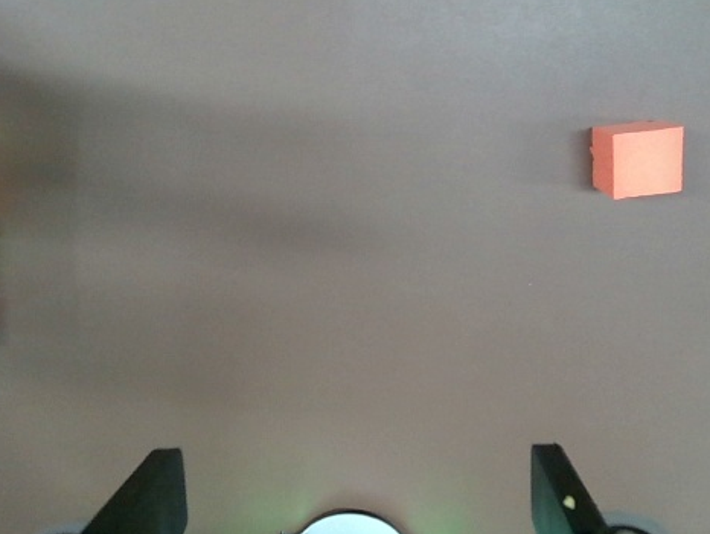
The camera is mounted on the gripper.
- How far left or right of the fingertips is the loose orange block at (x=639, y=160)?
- Centering the tool tip on the loose orange block at (x=639, y=160) calls for a sideways translation of 22.7 cm right.
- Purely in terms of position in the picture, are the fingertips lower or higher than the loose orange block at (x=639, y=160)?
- The fingertips are lower in the picture.
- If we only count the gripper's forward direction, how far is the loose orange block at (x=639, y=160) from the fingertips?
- Only counting the approach direction, the loose orange block at (x=639, y=160) is forward of the fingertip plane by 36.7 cm.
